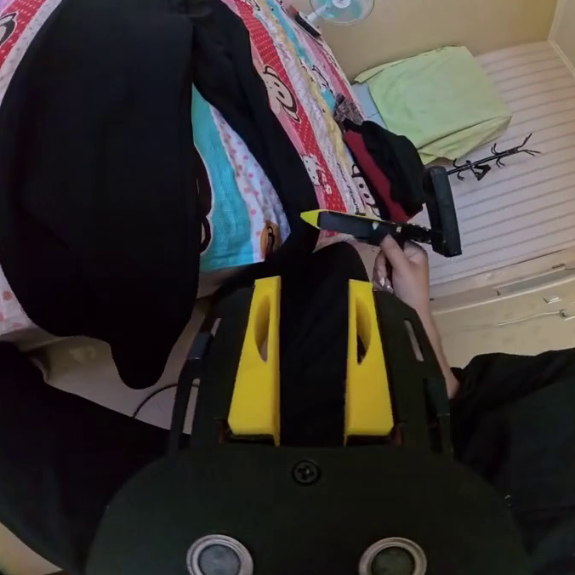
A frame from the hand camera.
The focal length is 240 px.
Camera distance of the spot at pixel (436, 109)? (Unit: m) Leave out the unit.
1.4

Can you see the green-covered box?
yep

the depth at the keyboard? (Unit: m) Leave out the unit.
not visible

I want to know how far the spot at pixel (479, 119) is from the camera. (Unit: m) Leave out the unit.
1.2

